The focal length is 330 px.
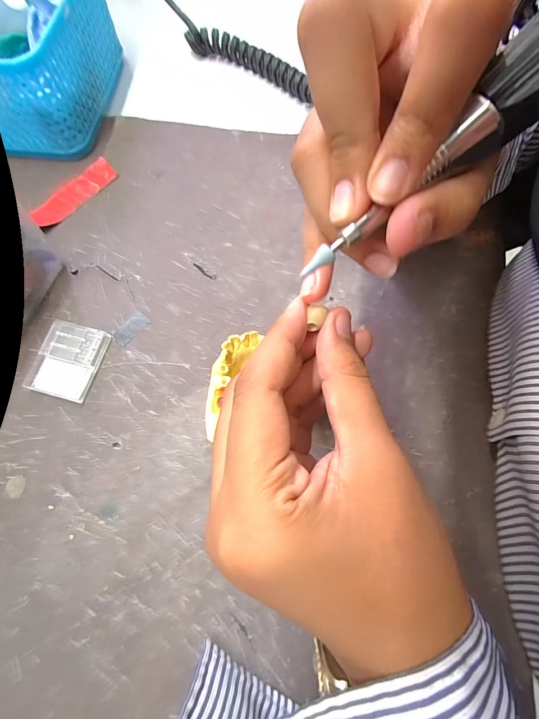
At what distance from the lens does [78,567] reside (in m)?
0.168

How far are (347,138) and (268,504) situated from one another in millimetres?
102

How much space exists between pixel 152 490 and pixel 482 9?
21.1 cm

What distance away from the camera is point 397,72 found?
0.101 metres

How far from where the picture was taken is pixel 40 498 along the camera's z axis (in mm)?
178

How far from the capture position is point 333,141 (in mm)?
96

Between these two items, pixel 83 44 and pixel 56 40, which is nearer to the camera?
pixel 56 40

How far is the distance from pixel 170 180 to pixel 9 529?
0.238m

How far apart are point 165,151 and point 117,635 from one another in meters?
0.302

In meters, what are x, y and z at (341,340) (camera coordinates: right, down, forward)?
(0.025, -0.007, 0.118)

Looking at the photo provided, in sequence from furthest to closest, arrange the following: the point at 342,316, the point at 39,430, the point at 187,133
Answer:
the point at 187,133, the point at 39,430, the point at 342,316

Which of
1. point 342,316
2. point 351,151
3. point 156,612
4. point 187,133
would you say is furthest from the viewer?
point 187,133

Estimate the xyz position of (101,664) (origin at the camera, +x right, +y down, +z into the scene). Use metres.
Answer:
(-0.079, 0.143, 0.157)

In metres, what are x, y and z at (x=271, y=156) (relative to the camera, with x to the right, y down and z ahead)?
(0.001, -0.153, 0.251)

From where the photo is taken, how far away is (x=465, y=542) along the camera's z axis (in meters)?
0.173

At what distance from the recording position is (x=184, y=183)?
24.2cm

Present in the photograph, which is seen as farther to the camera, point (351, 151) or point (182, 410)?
point (182, 410)

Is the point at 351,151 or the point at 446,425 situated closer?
the point at 351,151

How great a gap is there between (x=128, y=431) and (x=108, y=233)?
137mm

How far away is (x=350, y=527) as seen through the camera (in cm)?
9.1

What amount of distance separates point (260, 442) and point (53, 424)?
0.510 feet

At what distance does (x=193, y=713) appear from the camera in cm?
12.3

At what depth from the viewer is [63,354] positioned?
19.7 cm
